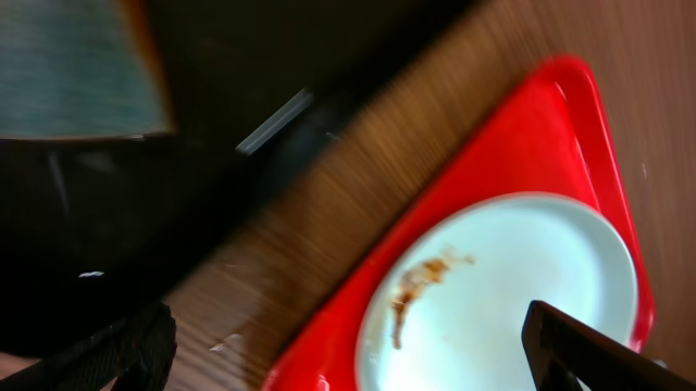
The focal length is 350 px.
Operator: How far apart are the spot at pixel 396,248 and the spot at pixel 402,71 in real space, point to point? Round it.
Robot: 10 cm
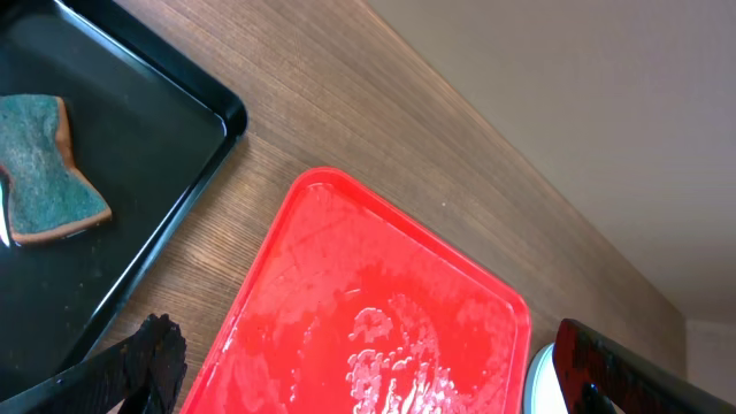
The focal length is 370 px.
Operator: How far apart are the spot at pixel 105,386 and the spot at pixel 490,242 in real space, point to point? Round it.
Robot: 52 cm
